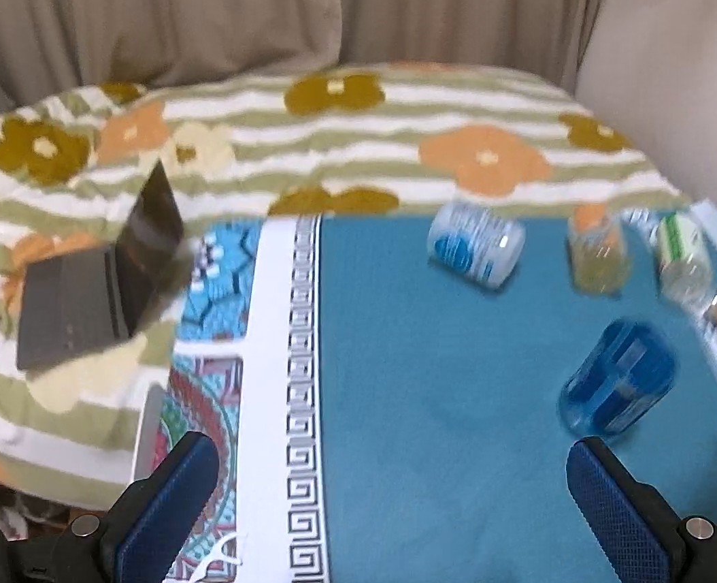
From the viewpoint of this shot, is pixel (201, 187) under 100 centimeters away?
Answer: yep
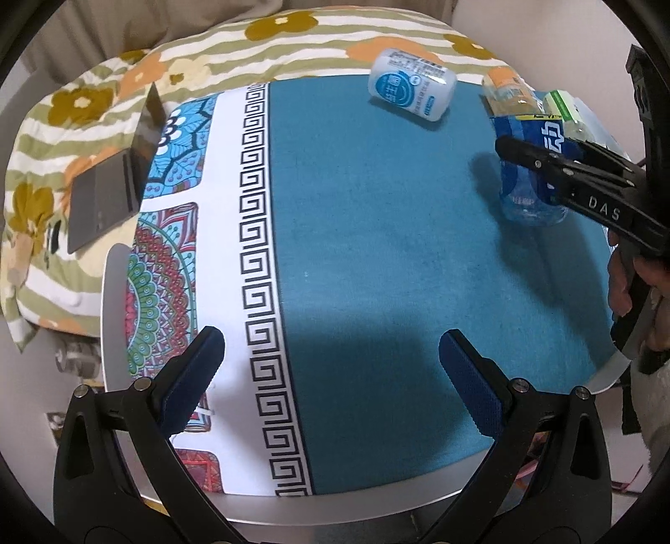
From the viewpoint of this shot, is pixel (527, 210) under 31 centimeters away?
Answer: yep
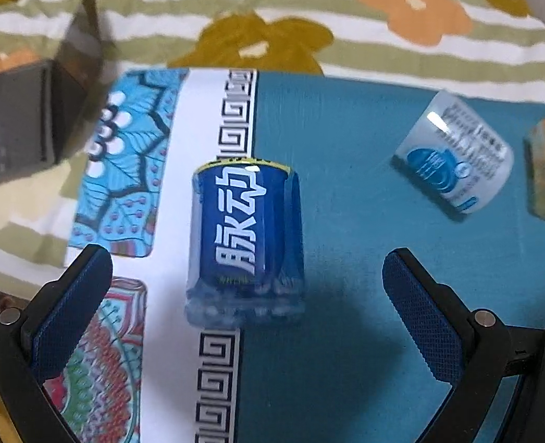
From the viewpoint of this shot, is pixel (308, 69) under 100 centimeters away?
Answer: yep
